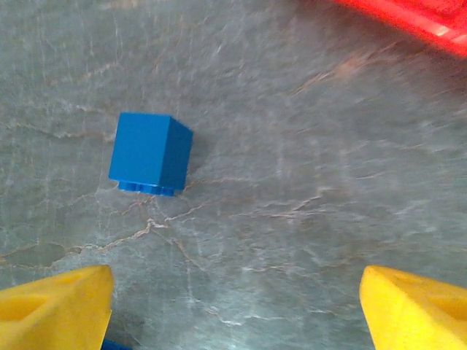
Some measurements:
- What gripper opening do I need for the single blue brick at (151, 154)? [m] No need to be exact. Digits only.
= 0.04
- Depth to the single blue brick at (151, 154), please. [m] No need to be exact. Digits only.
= 0.15
